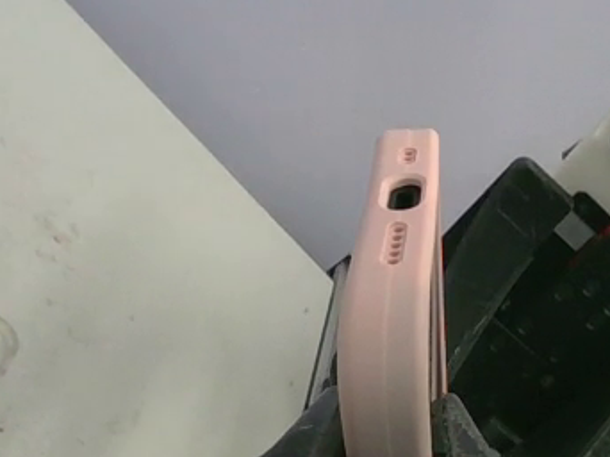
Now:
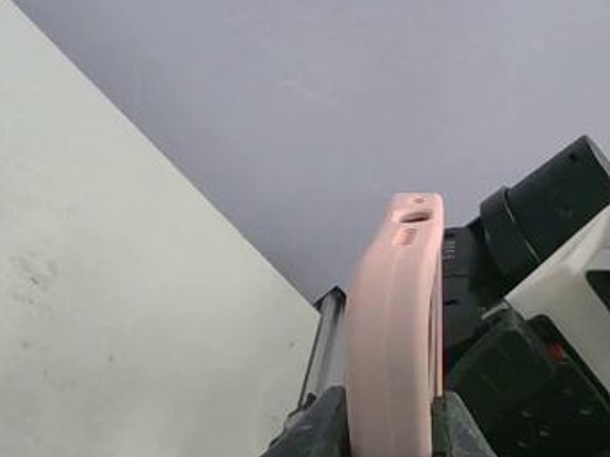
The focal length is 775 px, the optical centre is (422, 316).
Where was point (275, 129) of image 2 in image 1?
[290, 96]
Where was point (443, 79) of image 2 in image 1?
[459, 46]
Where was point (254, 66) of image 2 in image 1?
[269, 32]
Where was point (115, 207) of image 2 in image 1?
[133, 171]
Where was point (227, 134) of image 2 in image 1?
[241, 101]
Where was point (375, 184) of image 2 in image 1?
hidden
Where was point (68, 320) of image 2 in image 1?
[91, 280]
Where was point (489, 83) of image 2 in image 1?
[505, 50]
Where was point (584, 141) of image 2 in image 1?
moved
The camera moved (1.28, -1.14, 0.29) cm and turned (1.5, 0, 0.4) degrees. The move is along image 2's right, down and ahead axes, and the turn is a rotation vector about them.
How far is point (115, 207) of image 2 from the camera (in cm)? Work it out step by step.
In image 1: (133, 171)
Lens distortion: small
Corrected for the turn = (133, 171) rotated by (-1.5, 0, -0.4) degrees = (133, 194)
Parallax in x = 133 − 115 = 18 px
Pixels from centre = 133 − 422 = -289 px
Depth = (focal length × move right − pixels from centre × move ahead) ÷ parallax = (775 × 1.28 − (-289) × 0.29) ÷ 18 = (992 − (-83.81)) ÷ 18 = 1075.81 ÷ 18 = 59.8 cm
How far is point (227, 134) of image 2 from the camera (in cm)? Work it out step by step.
In image 1: (241, 101)
Lens distortion: small
Corrected for the turn = (241, 101) rotated by (-1.5, 0, -0.4) degrees = (241, 124)
Parallax in x = 241 − 227 = 14 px
Pixels from centre = 241 − 422 = -181 px
Depth = (focal length × move right − pixels from centre × move ahead) ÷ parallax = (775 × 1.28 − (-181) × 0.29) ÷ 14 = (992 − (-52.49)) ÷ 14 = 1044.49 ÷ 14 = 74.6 cm
